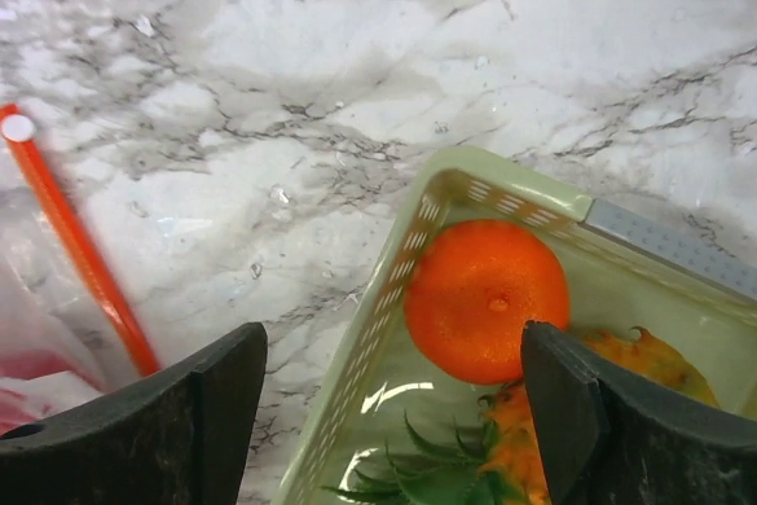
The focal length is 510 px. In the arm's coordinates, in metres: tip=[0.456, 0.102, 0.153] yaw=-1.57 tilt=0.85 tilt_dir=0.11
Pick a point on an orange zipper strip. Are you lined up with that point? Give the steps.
Orange zipper strip: pixel (16, 127)
Going straight down, the gripper lands at: (418, 304)
Error right in the image ≈ -0.243 m
Error up in the image ≈ 0.096 m
Image right, in the arm's axes = (cos(yaw), sin(yaw)) = (cos(-1.57), sin(-1.57)) = (0.001, -1.000)
Image up, in the arm's axes = (-sin(yaw), cos(yaw)) = (1.000, 0.001)
Move = error right * image right + error up * image up = -0.243 * (0.001, -1.000) + 0.096 * (1.000, 0.001) = (0.096, 0.243) m
Goal = tip + move = (0.456, 0.102) + (0.096, 0.243) = (0.552, 0.345) m
Length of the move = sqrt(0.096^2 + 0.243^2) = 0.261 m
Lined up (within 0.02 m)? 0.261 >= 0.02, so no
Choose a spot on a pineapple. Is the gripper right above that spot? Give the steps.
Pineapple: pixel (467, 496)
Going straight down, the gripper lands at: (418, 304)
Error right in the image ≈ 0.022 m
Error up in the image ≈ -0.083 m
Image right, in the arm's axes = (cos(yaw), sin(yaw)) = (cos(-1.57), sin(-1.57)) = (0.001, -1.000)
Image up, in the arm's axes = (-sin(yaw), cos(yaw)) = (1.000, 0.001)
Move = error right * image right + error up * image up = 0.022 * (0.001, -1.000) + (-0.083) * (1.000, 0.001) = (-0.083, -0.022) m
Goal = tip + move = (0.456, 0.102) + (-0.083, -0.022) = (0.373, 0.080) m
Length of the move = sqrt((-0.083)^2 + (-0.022)^2) = 0.086 m
Lined up (within 0.02 m)? 0.086 >= 0.02, so no
